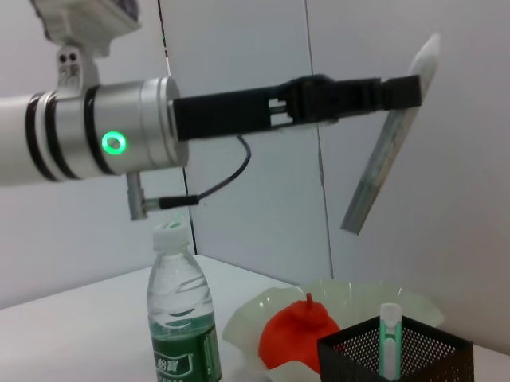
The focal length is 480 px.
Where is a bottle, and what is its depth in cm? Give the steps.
Location: (181, 317)
Opposite edges: (148, 306), (211, 298)
Apparent size = sqrt((211 - 148)^2 + (306 - 298)^2) = 64 px
True size ≈ 5.7 cm
Depth = focal length * true size / apparent size = 480 * 5.7 / 64 = 42.8 cm
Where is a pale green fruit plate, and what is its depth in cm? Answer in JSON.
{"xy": [362, 292], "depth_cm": 58.2}
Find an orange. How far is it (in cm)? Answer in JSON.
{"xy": [296, 334], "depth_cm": 47.8}
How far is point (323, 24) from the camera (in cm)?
61.4
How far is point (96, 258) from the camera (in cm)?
90.9
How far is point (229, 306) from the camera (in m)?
0.707
